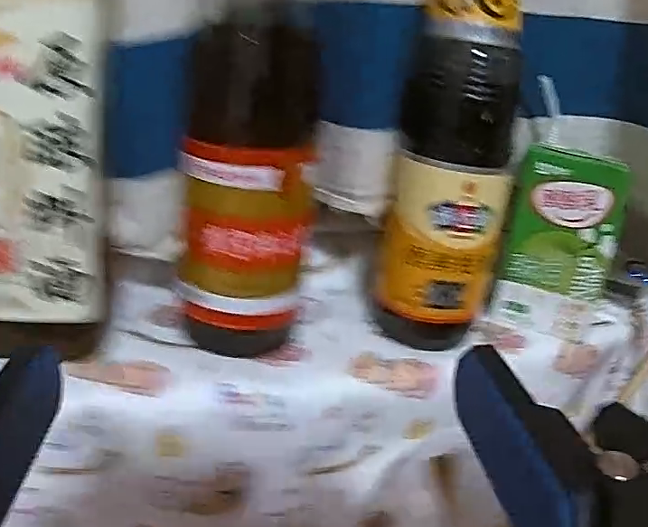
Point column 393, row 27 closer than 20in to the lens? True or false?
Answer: True.
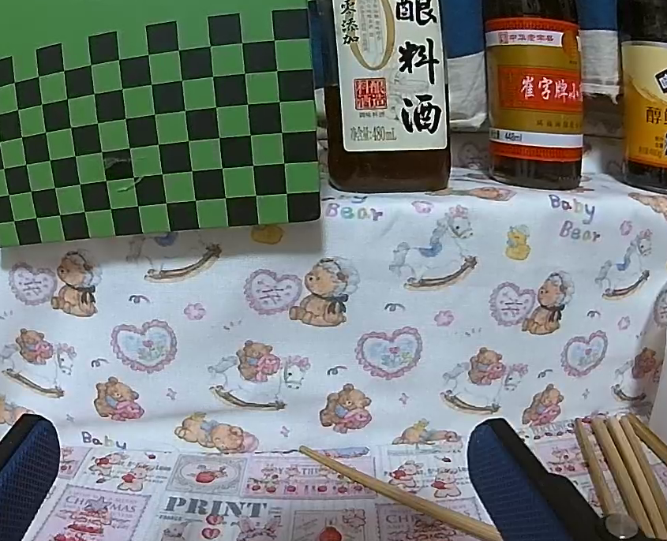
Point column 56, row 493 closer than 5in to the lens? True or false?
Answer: False.
